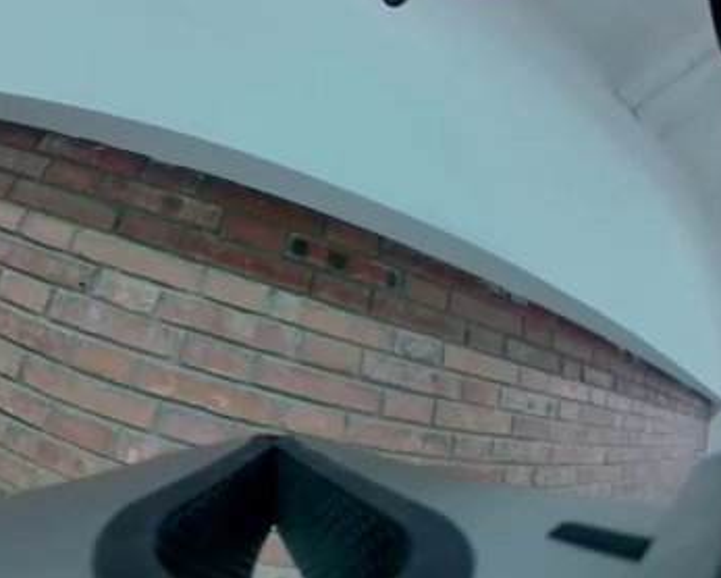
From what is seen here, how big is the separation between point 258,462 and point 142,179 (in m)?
0.56

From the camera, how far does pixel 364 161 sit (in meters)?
0.48

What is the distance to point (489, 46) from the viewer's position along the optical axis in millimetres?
809

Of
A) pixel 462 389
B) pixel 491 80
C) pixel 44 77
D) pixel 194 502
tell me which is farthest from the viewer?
pixel 491 80

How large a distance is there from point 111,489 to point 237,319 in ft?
1.46

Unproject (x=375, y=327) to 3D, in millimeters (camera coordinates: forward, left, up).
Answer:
(584, -28, -70)

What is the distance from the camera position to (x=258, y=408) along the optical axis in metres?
0.46

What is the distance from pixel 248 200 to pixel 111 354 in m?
0.35

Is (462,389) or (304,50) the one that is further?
(462,389)

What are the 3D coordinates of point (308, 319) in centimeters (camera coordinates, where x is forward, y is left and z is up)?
(53.1, 8.7, -5.2)

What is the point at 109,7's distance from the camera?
0.34 meters

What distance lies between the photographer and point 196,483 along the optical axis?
0.07 m

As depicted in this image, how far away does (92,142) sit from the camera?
411mm

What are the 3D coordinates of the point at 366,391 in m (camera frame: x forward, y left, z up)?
(0.551, -0.015, -0.181)

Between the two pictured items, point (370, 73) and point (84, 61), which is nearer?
point (84, 61)

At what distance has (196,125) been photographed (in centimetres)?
37.0

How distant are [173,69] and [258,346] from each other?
0.48 metres

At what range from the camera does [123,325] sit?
0.39m

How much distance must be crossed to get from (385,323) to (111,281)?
0.49m

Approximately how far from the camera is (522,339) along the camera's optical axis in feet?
2.48

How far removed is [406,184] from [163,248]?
16.34 inches

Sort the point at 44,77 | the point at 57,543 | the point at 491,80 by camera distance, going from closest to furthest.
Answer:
the point at 57,543 → the point at 44,77 → the point at 491,80

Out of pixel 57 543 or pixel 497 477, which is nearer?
pixel 57 543
